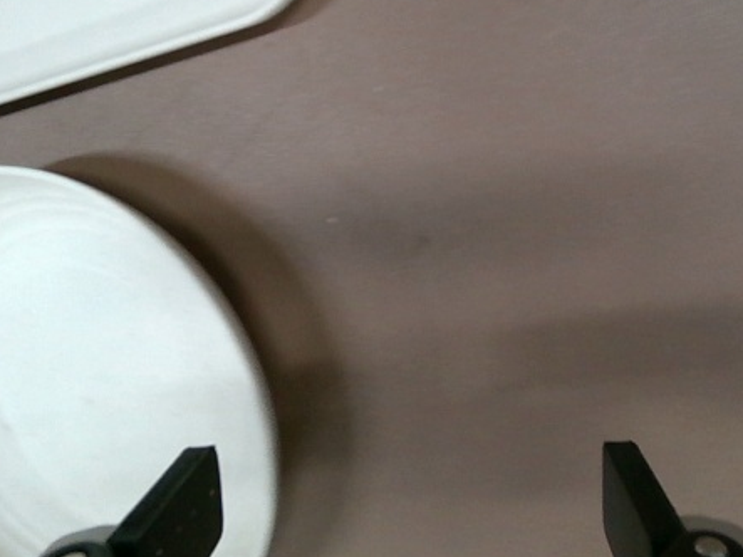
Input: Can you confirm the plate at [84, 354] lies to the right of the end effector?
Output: nope
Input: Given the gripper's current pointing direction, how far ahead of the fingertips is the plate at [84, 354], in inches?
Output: The plate at [84, 354]: 3.8 in.
